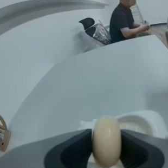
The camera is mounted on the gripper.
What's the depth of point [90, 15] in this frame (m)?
1.641m
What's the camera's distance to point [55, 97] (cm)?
37.0cm
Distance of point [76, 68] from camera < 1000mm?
Yes
